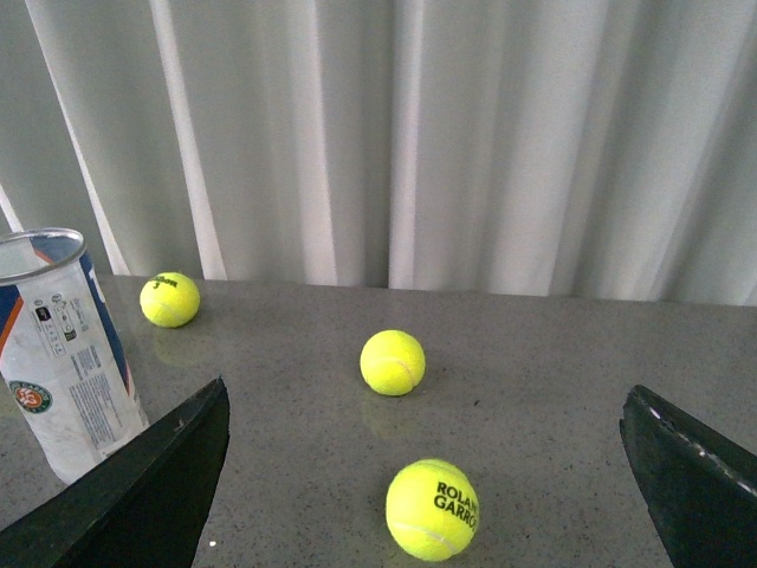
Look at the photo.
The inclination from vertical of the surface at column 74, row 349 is 1 deg.
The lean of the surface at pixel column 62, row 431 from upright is 9 deg.
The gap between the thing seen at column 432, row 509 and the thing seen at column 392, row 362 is 12.6 centimeters.
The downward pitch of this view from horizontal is 29 deg.
